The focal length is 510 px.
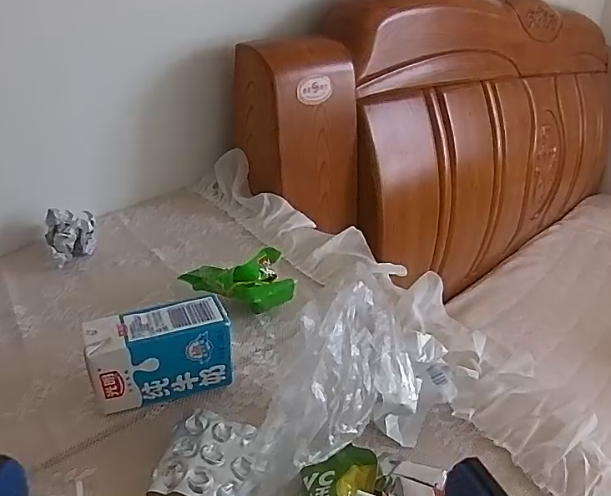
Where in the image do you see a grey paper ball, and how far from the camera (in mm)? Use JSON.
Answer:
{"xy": [69, 235], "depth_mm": 504}

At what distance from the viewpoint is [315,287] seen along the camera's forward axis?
0.513 m

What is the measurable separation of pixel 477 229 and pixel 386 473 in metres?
0.687

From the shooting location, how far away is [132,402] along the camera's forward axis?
14.20 inches

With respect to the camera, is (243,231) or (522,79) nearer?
(243,231)

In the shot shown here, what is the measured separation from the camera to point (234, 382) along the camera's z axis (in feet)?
1.325

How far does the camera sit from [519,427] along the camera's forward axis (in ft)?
1.263

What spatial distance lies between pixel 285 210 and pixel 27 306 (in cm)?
31.2

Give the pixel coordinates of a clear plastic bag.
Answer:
(340,359)

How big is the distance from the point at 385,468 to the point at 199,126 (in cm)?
47.4

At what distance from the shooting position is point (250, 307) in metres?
0.474

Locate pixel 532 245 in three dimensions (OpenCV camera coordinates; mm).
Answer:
(586, -22, 1234)

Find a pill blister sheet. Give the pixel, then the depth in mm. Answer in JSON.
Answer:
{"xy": [204, 458], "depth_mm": 309}

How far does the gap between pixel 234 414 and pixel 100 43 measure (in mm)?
410

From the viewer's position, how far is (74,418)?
354mm

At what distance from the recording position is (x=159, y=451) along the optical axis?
0.343 meters

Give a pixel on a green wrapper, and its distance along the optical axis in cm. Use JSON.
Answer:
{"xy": [240, 280], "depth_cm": 45.0}

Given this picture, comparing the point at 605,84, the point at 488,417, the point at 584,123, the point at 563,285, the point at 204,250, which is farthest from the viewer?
the point at 605,84

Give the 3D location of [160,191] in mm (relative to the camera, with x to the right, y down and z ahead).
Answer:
(-184, -76, 644)

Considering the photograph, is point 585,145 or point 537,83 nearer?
point 537,83

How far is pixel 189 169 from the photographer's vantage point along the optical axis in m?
0.658

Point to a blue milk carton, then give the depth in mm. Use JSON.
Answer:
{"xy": [160, 354], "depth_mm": 350}
